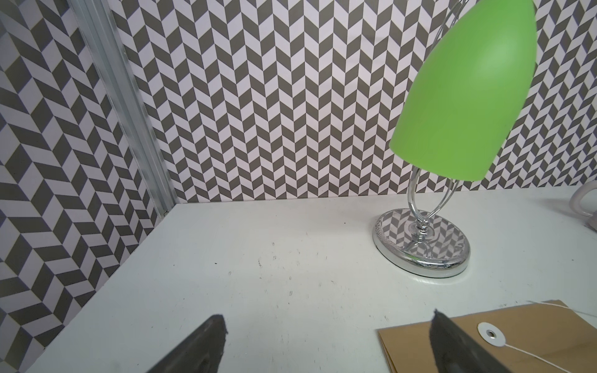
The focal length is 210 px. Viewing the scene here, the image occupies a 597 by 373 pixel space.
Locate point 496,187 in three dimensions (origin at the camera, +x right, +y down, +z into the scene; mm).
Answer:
(467, -34, 543)

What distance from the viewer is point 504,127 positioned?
175 mm

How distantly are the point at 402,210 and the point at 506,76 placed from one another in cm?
26.8

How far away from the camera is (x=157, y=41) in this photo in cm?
35.6

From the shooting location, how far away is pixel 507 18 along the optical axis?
0.493ft

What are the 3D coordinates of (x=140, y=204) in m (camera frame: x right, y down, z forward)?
(-0.335, 0.007, 0.396)

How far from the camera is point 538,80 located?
0.431 metres

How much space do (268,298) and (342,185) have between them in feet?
1.002

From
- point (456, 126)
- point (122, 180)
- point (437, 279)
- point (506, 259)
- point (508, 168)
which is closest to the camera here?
point (456, 126)

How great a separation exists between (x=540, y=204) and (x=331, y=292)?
0.525m

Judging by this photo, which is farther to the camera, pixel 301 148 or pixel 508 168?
pixel 508 168

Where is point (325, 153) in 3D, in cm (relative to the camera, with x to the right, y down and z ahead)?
(2.1, -9.8, 46.3)

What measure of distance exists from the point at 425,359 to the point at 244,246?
277 millimetres

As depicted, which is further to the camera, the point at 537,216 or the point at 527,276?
the point at 537,216

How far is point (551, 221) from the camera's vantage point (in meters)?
0.411

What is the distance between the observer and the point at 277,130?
1.428 feet

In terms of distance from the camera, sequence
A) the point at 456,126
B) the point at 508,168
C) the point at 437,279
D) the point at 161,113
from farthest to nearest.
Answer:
the point at 508,168 → the point at 161,113 → the point at 437,279 → the point at 456,126

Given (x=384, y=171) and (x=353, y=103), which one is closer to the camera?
(x=353, y=103)

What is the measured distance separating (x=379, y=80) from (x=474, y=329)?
1.322 ft

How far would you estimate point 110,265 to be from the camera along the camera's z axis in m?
0.332

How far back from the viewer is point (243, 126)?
0.428 meters

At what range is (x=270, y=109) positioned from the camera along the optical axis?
0.418 metres

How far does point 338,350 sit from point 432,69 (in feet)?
0.885
